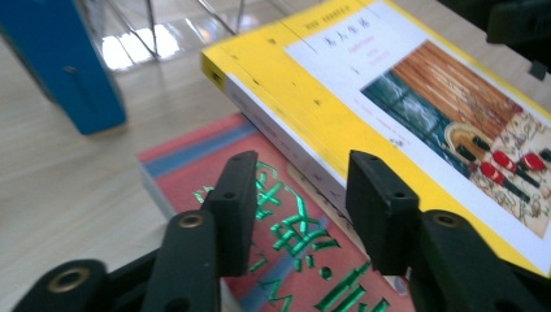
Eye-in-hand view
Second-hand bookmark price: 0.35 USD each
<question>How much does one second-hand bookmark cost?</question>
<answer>One second-hand bookmark costs 0.35 USD.</answer>
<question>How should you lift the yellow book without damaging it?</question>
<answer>Grip it firmly across its thickness so that it stays closed, and lift it slowly.</answer>
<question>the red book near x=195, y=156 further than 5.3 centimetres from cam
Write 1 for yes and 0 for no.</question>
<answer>1</answer>
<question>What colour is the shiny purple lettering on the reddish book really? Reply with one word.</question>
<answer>Green</answer>
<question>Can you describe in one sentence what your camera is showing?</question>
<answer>My black gripper fingers are in front of a yellow and white book resting on a reddish book, with a blue object off to the left on a pale wood-look surface.</answer>
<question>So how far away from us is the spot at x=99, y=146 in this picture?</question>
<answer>18.1 centimetres</answer>
